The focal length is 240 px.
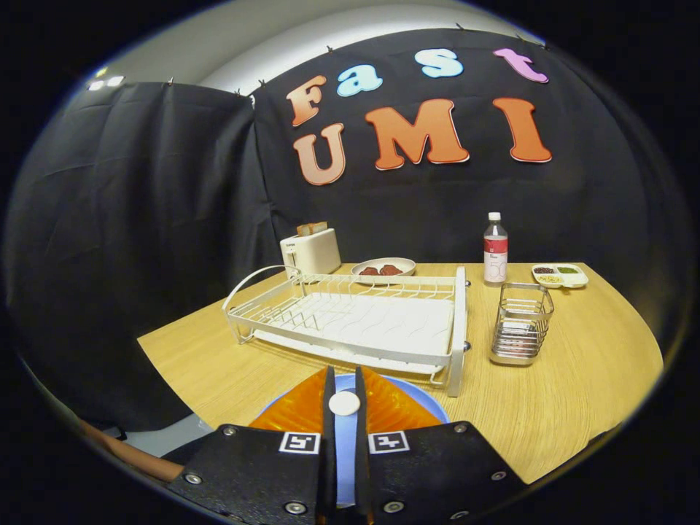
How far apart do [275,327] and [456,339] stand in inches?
9.29

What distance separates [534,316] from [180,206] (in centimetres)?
112.2

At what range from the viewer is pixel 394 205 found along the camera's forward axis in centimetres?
82.1

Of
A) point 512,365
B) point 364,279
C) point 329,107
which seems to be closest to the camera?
point 512,365

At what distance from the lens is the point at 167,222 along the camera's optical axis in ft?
2.43

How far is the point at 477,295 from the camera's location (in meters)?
0.46

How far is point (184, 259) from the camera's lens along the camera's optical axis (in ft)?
2.68

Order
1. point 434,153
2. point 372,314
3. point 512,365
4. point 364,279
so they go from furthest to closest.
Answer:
point 434,153 → point 364,279 → point 372,314 → point 512,365

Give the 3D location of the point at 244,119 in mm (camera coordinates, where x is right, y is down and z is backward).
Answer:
(-555, -892, -965)

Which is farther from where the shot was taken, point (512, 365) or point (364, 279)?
point (364, 279)

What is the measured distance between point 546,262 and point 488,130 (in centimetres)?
52.1

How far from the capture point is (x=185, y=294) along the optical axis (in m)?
0.82

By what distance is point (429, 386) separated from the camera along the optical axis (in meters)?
0.23

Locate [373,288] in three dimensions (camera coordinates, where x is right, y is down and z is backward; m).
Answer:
(0.060, 0.074, -0.594)

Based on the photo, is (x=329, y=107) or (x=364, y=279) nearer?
(x=364, y=279)

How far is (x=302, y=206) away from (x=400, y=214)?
461mm

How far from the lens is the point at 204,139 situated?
81.9 centimetres

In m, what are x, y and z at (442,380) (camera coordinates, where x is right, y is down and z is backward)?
(0.112, 0.160, -0.238)

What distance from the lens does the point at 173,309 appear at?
769 millimetres

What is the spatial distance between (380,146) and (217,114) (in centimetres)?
86.5

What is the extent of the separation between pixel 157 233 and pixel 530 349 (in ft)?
3.68

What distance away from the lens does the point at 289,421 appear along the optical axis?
77 millimetres

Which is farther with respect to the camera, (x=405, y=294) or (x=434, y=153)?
(x=434, y=153)
